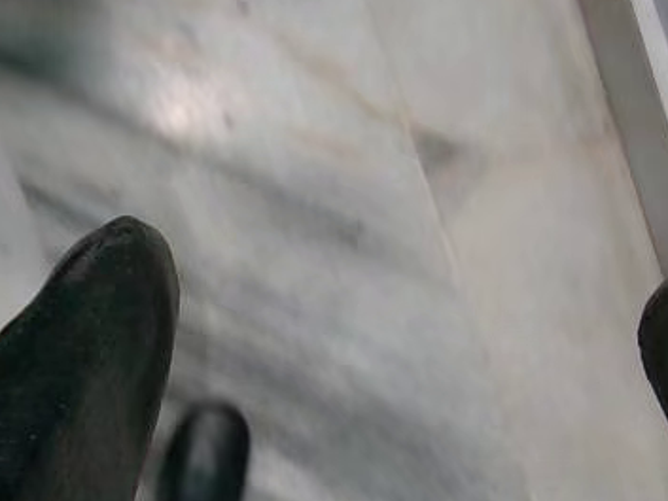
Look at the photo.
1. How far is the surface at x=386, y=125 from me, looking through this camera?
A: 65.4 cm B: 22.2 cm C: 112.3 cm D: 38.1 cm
A: 65.4 cm
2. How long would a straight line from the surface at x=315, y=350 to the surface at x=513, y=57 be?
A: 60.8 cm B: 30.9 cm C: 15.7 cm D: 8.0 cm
B: 30.9 cm
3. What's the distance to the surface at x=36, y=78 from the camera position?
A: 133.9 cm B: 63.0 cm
B: 63.0 cm
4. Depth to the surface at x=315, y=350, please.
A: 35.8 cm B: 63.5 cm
B: 63.5 cm
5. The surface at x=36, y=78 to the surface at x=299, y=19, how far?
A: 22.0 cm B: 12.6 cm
A: 22.0 cm
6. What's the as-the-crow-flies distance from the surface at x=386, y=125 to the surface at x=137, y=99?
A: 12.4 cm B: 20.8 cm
B: 20.8 cm
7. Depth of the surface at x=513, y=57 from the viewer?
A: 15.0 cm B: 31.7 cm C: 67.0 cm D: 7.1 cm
C: 67.0 cm
